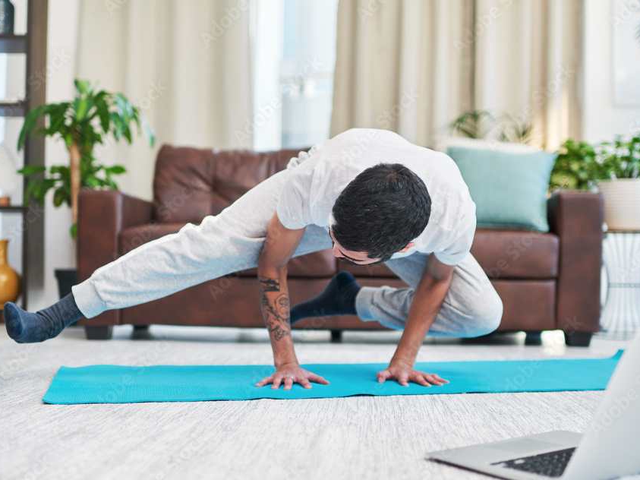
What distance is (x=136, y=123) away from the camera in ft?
10.6

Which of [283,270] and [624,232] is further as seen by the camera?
[624,232]

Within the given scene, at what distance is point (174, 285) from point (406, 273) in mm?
628

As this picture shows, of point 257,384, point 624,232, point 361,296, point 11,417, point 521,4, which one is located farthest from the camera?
point 521,4

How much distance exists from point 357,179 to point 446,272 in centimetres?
47

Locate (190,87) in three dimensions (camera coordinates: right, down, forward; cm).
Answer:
(-83, -97, 373)

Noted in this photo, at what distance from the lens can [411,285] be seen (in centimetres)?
166

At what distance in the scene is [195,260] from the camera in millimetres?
1479

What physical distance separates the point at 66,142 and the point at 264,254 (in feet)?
6.23

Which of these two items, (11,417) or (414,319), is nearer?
(11,417)

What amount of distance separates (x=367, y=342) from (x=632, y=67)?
2488 millimetres

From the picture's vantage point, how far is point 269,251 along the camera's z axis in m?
1.45

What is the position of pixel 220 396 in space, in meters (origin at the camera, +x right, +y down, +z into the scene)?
(-0.22, 0.34, 1.27)

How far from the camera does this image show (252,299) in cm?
237

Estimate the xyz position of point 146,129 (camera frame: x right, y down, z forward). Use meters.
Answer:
(-0.94, -0.59, 3.15)

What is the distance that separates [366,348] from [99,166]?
1.70m

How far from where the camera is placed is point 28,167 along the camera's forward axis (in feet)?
9.97

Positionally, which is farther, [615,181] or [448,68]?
[448,68]

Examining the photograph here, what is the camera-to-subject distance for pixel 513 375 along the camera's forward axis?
158 centimetres

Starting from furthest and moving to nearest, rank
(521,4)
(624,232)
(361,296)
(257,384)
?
(521,4), (624,232), (361,296), (257,384)

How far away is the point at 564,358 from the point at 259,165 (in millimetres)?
1754

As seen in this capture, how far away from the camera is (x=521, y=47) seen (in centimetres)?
358

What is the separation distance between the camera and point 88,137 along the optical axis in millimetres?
2916
